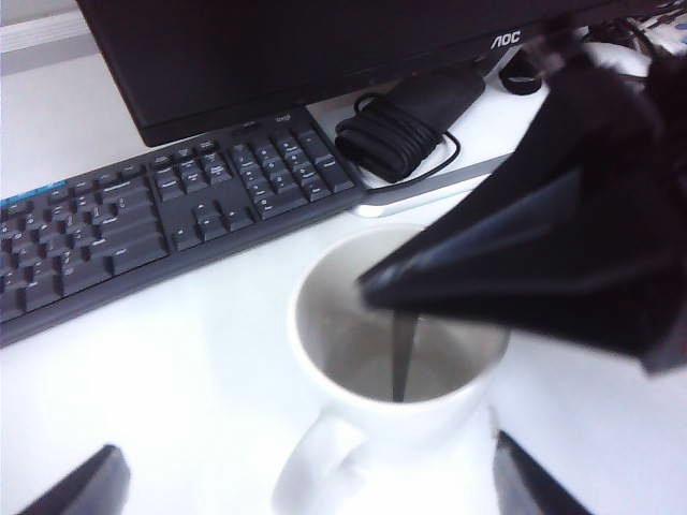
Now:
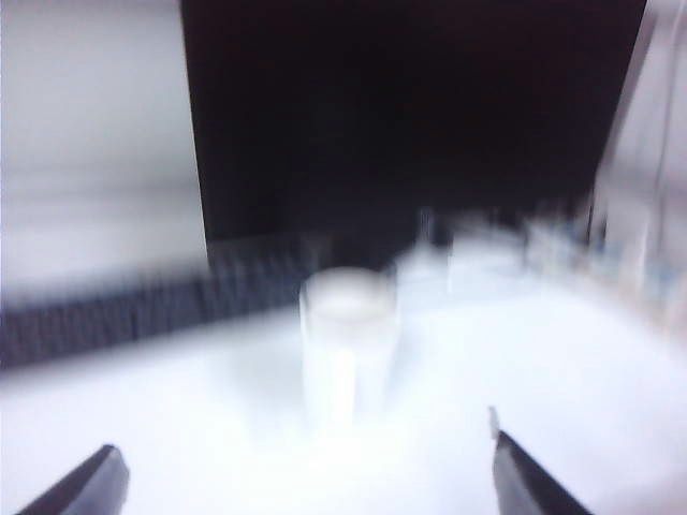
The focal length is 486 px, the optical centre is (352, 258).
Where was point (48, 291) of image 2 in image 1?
out of view
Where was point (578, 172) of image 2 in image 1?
out of view
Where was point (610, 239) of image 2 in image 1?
out of view
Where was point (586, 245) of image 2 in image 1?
out of view
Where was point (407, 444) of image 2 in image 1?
hidden
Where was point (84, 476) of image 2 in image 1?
on the gripper
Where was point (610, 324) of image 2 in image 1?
out of view
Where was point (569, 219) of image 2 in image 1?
out of view
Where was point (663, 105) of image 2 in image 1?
out of view
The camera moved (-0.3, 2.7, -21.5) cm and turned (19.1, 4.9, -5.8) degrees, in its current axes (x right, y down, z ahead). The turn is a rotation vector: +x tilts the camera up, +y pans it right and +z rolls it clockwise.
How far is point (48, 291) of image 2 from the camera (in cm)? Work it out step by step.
Match in image 1: out of view, so can't triangulate
Estimated depth ~ 55.2 cm
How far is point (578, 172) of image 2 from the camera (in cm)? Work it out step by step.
Match in image 1: out of view, so can't triangulate
Estimated depth ~ 67.2 cm
